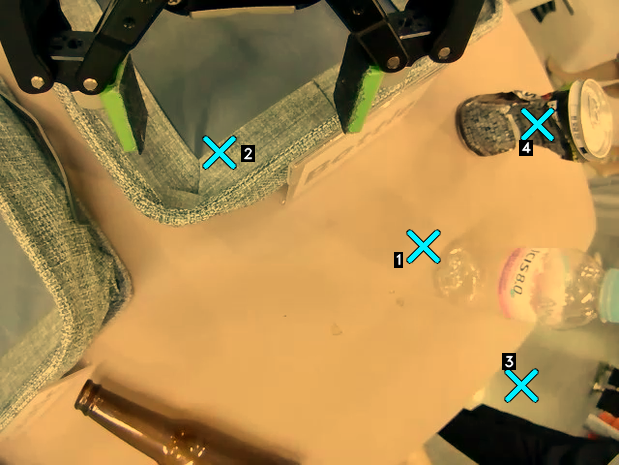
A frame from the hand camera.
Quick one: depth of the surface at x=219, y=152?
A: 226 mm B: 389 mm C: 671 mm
A
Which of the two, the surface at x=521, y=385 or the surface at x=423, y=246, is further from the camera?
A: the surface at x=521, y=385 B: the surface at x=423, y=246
A
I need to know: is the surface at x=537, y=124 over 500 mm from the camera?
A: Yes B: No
B
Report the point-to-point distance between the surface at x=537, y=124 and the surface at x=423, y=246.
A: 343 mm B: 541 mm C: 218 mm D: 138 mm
D
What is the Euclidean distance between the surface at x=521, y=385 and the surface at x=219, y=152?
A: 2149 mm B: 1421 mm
A
